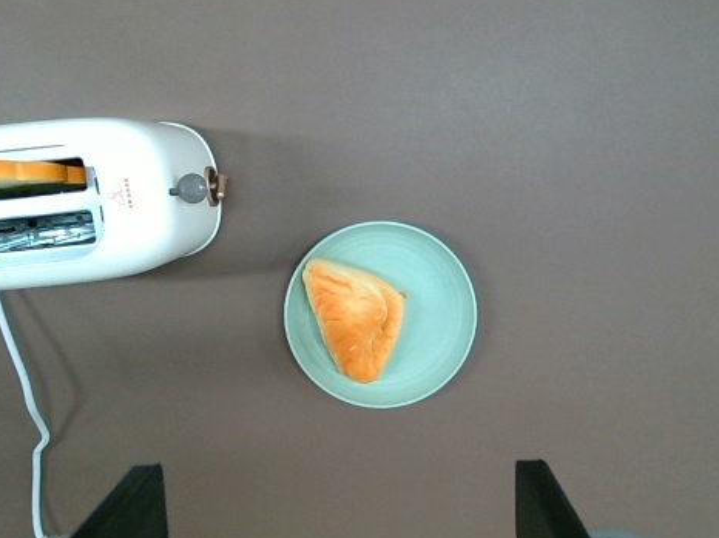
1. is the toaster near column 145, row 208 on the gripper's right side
no
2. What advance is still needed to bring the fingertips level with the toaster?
around 0.312 m
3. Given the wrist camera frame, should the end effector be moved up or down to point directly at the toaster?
up
